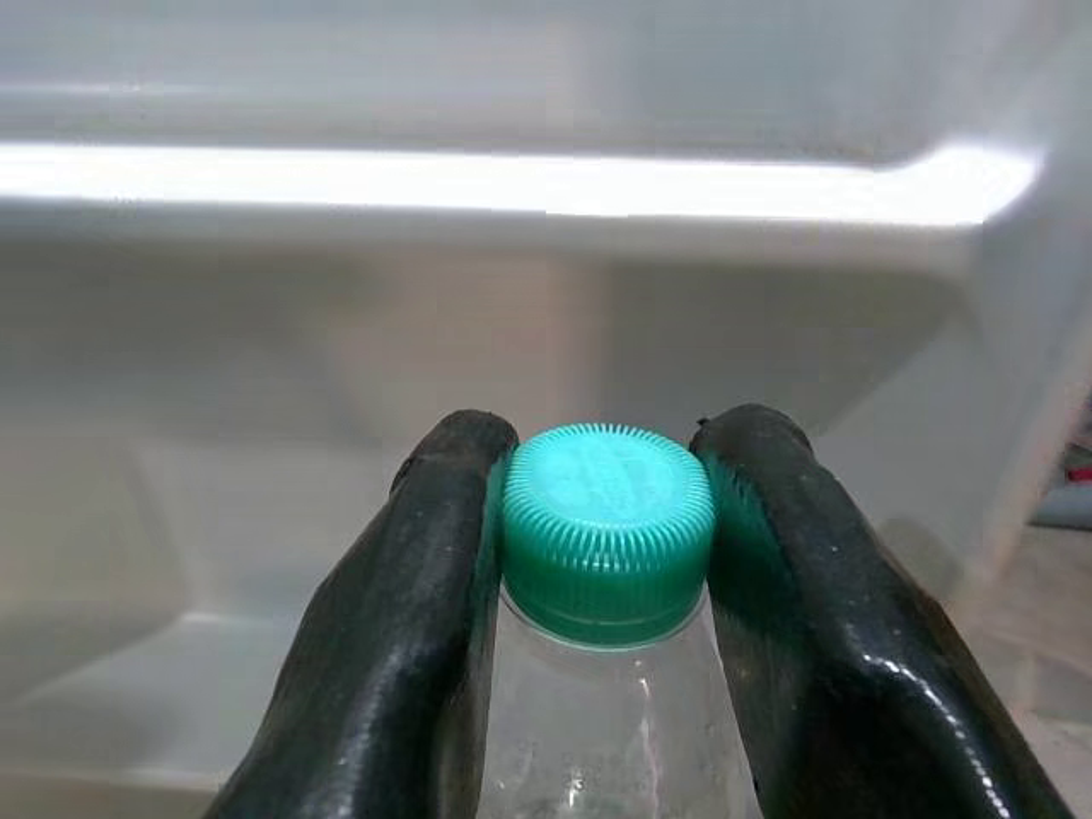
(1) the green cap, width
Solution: around 25 millimetres
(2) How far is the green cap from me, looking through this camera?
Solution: around 83 millimetres
